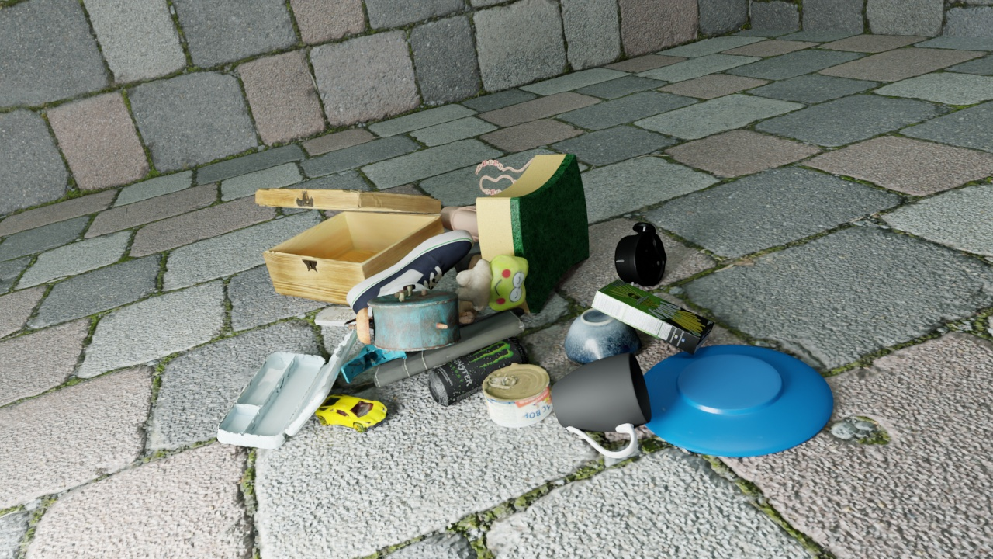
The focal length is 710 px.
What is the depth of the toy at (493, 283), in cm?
105.6
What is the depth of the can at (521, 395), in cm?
89.7
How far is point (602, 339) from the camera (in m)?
0.964
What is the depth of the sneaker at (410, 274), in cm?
118.5
